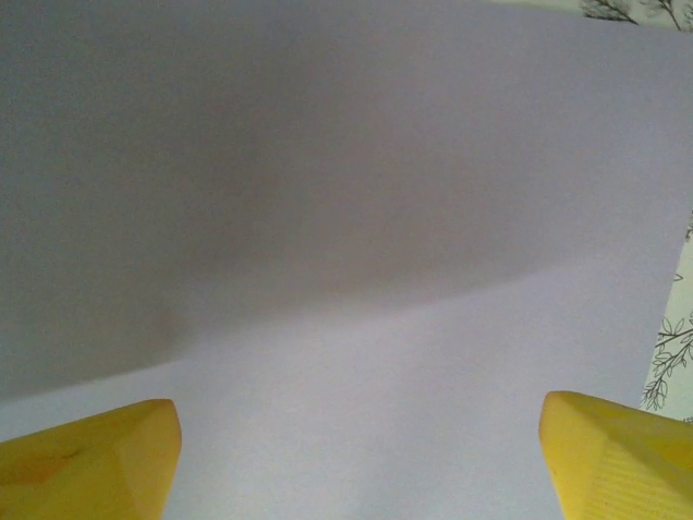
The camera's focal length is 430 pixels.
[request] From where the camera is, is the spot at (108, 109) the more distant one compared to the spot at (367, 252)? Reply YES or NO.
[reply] NO
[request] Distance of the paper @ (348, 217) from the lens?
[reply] 11.0 cm
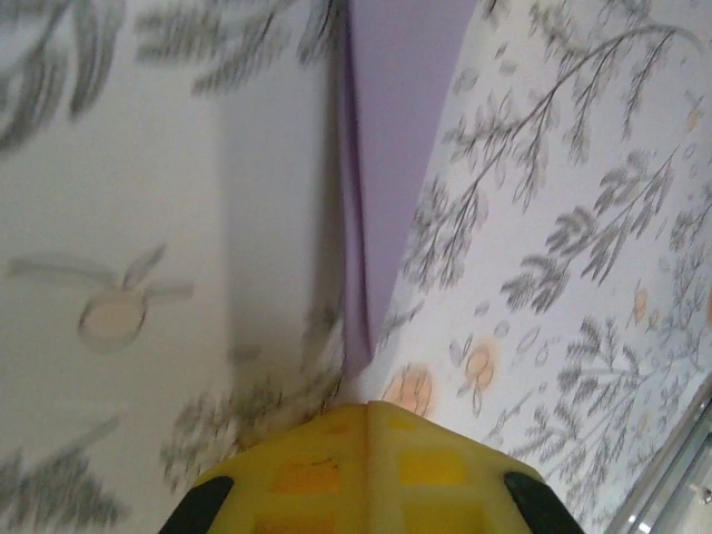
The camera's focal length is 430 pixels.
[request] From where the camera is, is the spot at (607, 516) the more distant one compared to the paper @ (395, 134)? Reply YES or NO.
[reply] YES
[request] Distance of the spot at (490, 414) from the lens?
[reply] 12.4 cm
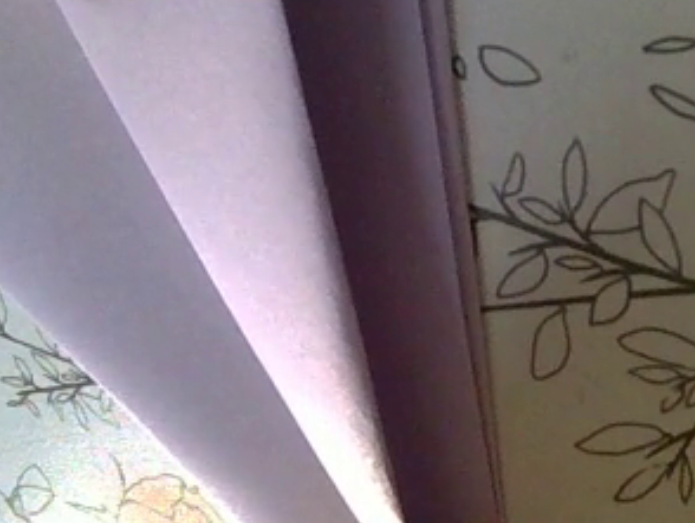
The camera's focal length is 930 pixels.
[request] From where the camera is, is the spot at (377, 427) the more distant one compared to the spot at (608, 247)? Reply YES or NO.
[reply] YES
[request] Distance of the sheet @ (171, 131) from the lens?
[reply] 9.1 cm
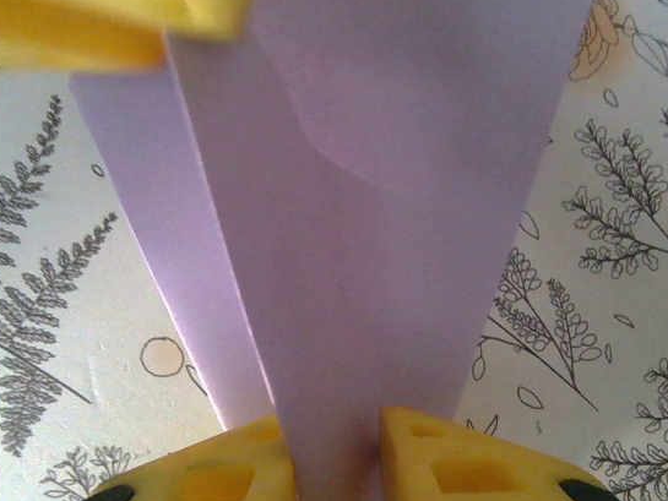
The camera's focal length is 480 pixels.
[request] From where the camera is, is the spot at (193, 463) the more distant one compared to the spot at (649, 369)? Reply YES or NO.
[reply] NO
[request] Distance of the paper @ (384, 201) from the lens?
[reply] 10.0 cm
